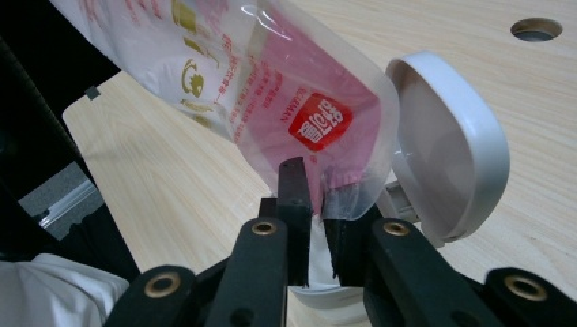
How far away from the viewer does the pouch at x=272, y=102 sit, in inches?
4.2 inches
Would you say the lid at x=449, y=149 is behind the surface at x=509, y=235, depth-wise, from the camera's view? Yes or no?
No
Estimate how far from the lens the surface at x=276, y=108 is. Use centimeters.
10.8 centimeters
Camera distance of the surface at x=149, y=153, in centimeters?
40.9 centimeters
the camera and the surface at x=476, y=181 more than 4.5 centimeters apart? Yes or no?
Yes
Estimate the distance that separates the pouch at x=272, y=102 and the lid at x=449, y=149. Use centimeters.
6.9 centimeters
